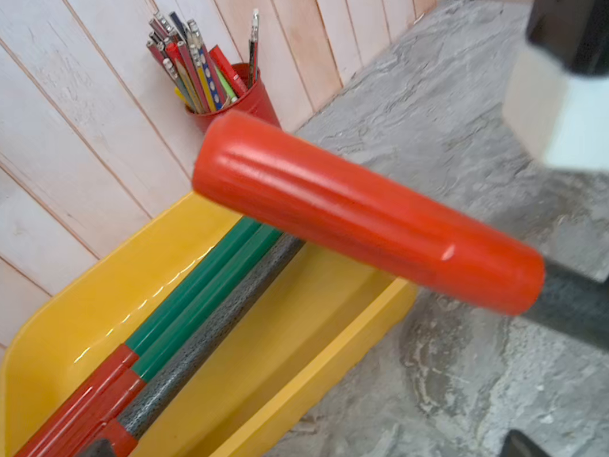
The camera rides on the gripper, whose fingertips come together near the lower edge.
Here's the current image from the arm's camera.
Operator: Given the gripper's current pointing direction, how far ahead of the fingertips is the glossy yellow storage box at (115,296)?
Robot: It's 270 millimeters.
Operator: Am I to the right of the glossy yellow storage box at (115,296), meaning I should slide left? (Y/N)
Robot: Y.
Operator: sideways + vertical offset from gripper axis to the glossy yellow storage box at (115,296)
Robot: The gripper should go 199 millimeters to the left and 152 millimeters down.
